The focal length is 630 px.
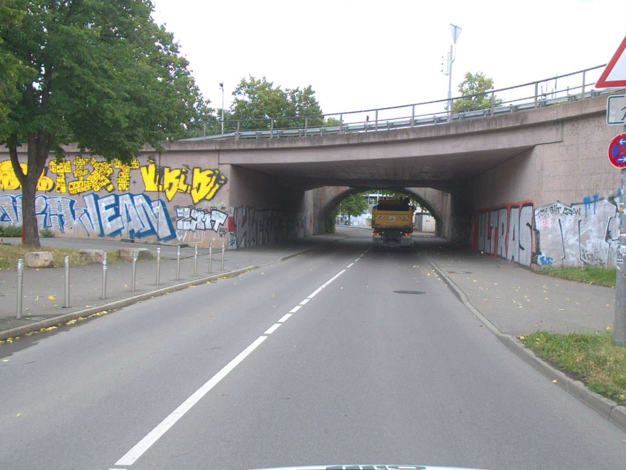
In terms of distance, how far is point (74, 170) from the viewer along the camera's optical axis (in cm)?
3711

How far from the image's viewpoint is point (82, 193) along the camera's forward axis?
36.9 metres

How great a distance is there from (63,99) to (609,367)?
714 inches

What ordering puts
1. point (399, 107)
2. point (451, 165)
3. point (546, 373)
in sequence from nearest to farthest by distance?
point (546, 373) → point (399, 107) → point (451, 165)

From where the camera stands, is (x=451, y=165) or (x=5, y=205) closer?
(x=451, y=165)

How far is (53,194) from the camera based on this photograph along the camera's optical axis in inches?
1473

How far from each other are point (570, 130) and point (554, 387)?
56.4ft

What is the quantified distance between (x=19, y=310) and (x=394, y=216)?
29604 mm

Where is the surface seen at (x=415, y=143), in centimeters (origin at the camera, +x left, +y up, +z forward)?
(-456, 389, 2795)

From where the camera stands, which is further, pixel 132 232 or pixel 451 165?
pixel 132 232

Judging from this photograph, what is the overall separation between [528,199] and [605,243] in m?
4.39

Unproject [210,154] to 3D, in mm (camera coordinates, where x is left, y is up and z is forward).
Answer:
(5545, 4179, 34563)

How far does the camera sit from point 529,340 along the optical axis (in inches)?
332

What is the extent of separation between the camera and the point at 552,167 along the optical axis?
22517 millimetres

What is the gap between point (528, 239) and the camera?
24242mm

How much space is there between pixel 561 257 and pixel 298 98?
43.9 meters

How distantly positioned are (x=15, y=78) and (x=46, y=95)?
25.1ft

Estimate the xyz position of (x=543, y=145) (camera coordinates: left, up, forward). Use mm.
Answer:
(-8463, 3117, 22842)

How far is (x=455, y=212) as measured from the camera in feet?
181

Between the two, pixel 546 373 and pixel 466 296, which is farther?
pixel 466 296

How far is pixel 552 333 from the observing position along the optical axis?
8.50 m

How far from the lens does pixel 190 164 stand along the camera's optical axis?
3507 cm

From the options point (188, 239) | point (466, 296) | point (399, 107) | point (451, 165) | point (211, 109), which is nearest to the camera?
point (466, 296)
